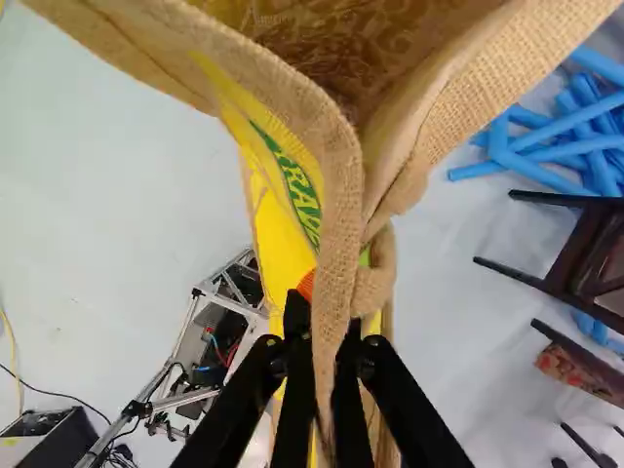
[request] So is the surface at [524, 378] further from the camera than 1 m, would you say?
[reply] Yes
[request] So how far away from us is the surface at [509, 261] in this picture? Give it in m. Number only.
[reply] 1.1
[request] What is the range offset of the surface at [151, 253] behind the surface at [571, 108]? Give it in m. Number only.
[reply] 0.3
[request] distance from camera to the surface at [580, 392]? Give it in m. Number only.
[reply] 1.3
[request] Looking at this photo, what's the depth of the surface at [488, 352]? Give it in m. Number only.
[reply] 1.3
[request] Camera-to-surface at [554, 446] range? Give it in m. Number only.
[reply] 1.4
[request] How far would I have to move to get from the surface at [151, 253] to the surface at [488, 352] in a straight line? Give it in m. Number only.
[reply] 1.8
